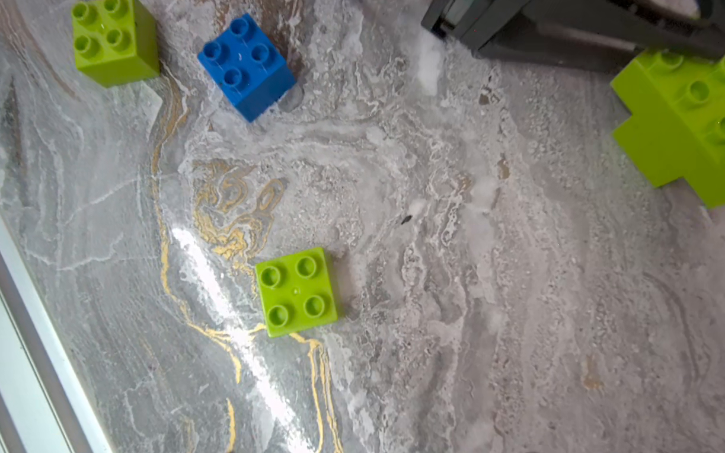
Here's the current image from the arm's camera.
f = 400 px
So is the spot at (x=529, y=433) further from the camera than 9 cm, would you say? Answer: Yes.
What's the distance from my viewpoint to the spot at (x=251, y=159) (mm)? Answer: 208 mm.
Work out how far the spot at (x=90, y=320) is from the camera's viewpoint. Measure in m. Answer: 0.204 m.
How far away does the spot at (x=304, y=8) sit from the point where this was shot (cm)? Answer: 21.8 cm.
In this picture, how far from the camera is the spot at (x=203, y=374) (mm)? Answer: 194 mm.
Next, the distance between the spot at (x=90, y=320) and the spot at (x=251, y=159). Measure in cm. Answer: 11.2 cm.
